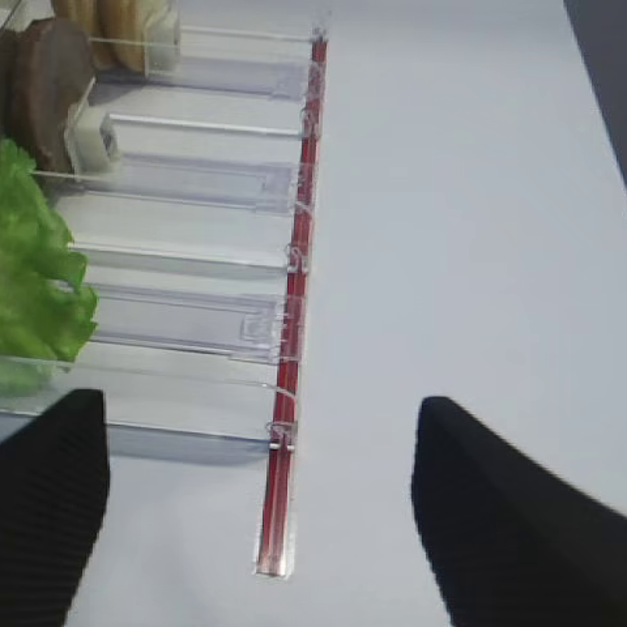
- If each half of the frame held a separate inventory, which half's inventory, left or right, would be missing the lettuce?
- Right
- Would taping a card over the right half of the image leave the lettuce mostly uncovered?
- Yes
